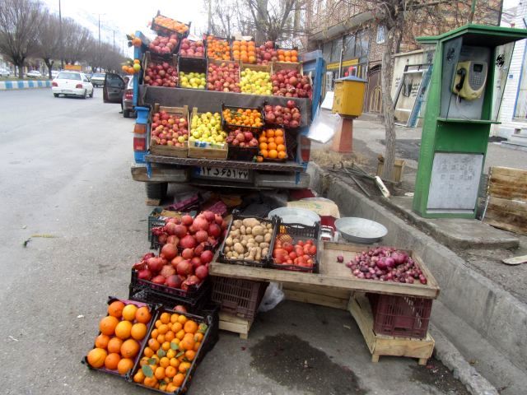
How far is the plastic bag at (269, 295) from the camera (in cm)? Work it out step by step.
Opposite edges: (276, 282), (263, 312)
Physical size ≈ 31.7 cm
Size in the image = √((276 - 263)² + (312 - 282)²) = 33 px
Focal length ≈ 410 px
Depth = focal length × physical size / size in the image = 410 × 31.7 / 33 = 393.8 cm
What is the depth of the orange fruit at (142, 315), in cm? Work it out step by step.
Opposite edges: (145, 306), (145, 324)
Physical size ≈ 13.5 cm
Size in the image = 324 - 306 = 18 px
Depth = focal length × physical size / size in the image = 410 × 13.5 / 18 = 307.5 cm
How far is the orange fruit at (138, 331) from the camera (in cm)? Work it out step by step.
Opposite edges: (138, 322), (138, 340)
Physical size ≈ 13.1 cm
Size in the image = 340 - 322 = 18 px
Depth = focal length × physical size / size in the image = 410 × 13.1 / 18 = 298.4 cm
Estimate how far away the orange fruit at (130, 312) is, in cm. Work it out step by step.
Opposite edges: (130, 304), (130, 321)
Physical size ≈ 13.0 cm
Size in the image = 321 - 304 = 17 px
Depth = focal length × physical size / size in the image = 410 × 13.0 / 17 = 313.5 cm
